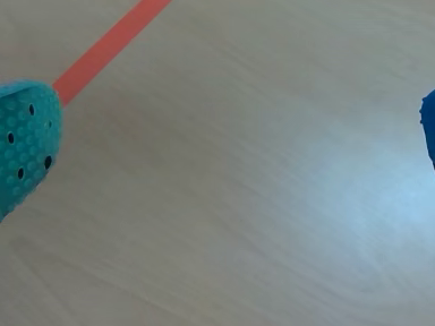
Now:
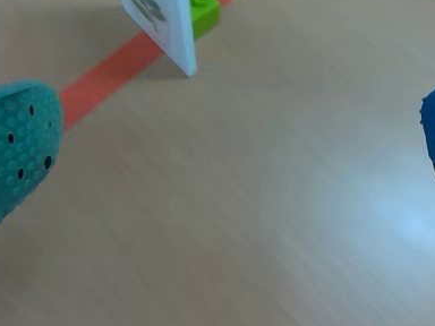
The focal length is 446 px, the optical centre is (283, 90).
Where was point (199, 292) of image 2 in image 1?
[187, 196]
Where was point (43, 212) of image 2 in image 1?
[61, 161]
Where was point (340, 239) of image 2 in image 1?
[283, 147]
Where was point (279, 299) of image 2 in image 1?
[245, 192]
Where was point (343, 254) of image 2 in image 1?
[287, 156]
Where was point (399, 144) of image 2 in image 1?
[316, 78]
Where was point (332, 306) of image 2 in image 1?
[284, 191]
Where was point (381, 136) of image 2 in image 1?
[302, 74]
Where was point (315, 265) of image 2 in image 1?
[268, 166]
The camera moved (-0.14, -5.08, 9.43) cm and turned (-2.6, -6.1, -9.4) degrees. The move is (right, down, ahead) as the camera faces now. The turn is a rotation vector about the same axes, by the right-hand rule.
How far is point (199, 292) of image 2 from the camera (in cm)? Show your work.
In image 1: (187, 196)
Lens distortion: small
Without the rotation = (187, 196) rotated by (2.6, 6.1, 9.4) degrees = (222, 160)
Disparity in y = 160 - 292 = -132 px
Pixels from centre = 160 - 90 = 70 px
Depth = (focal length * move down - pixels from centre * move ahead) / disparity = (446 * (-5.08) - 70 * 9.43) / (-132) = (-2265.68 - 660.1) / (-132) = -2925.78 / (-132) = 22.2 cm
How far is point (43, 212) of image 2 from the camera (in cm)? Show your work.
In image 1: (61, 161)
Lens distortion: small
Without the rotation = (61, 161) rotated by (2.6, 6.1, 9.4) degrees = (112, 106)
Disparity in y = 106 - 212 = -106 px
Pixels from centre = 106 - 90 = 16 px
Depth = (focal length * move down - pixels from centre * move ahead) / disparity = (446 * (-5.08) - 16 * 9.43) / (-106) = (-2265.68 - 150.88) / (-106) = -2416.56 / (-106) = 22.8 cm
